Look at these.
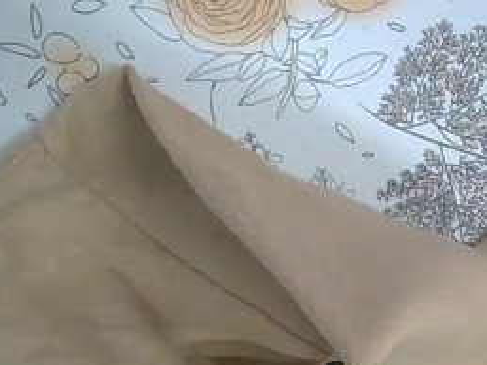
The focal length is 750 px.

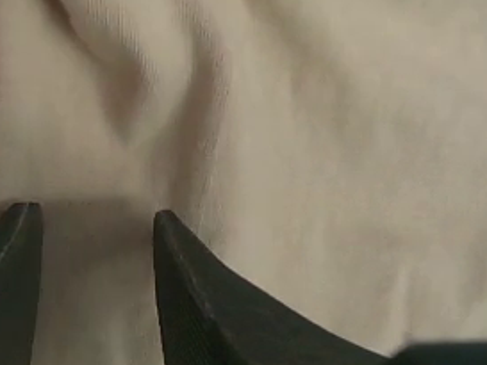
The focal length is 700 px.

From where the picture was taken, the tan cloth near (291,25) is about 180 millimeters away.
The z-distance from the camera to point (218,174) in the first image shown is 211 millimeters.
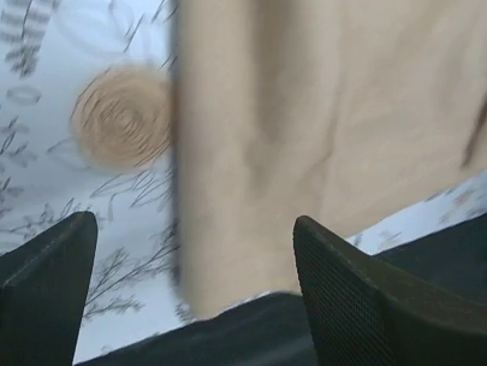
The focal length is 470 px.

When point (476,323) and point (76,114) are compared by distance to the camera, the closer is point (476,323).
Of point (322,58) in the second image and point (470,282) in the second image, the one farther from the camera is point (470,282) in the second image.
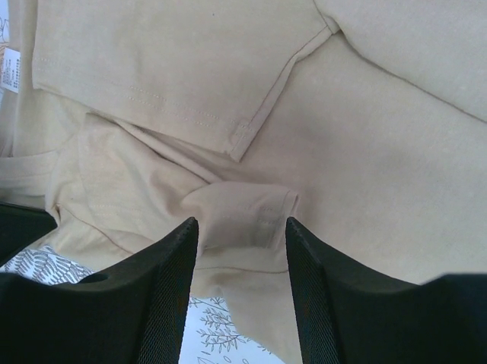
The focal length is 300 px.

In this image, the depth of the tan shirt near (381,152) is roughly 180 millimeters.
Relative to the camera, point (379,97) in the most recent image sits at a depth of 174 millimeters.
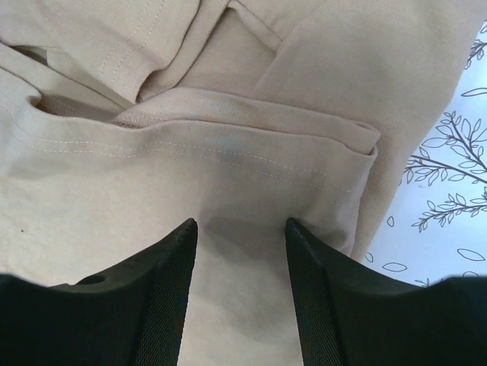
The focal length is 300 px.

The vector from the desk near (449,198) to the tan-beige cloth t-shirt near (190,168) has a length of 116 millimeters.
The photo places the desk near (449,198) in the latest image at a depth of 128 millimeters.
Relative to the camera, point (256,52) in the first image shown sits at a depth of 237 millimeters.
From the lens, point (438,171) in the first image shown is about 257 millimeters away.
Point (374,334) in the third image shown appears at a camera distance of 86 millimeters.
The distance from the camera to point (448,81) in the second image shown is 214 millimeters.
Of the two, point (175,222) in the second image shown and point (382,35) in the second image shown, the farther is point (382,35) in the second image shown.
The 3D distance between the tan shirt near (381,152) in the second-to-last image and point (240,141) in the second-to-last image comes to 87 millimeters.
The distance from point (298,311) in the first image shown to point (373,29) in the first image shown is 94 millimeters.
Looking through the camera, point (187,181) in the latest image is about 147 millimeters away.
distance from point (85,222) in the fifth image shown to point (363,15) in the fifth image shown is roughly 179 millimeters
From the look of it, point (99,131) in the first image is 230 millimeters from the camera.
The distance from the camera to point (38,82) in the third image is 137 millimeters.
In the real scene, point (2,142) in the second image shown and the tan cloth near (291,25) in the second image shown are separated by 79 millimeters, point to point.
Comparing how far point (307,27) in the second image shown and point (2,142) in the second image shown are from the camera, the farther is point (307,27) in the second image shown.
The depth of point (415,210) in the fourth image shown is 182 millimeters.
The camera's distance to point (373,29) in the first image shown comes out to 242 millimeters.
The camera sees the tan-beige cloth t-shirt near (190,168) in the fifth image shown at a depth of 143 millimeters.
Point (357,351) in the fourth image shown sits 60 millimeters from the camera.
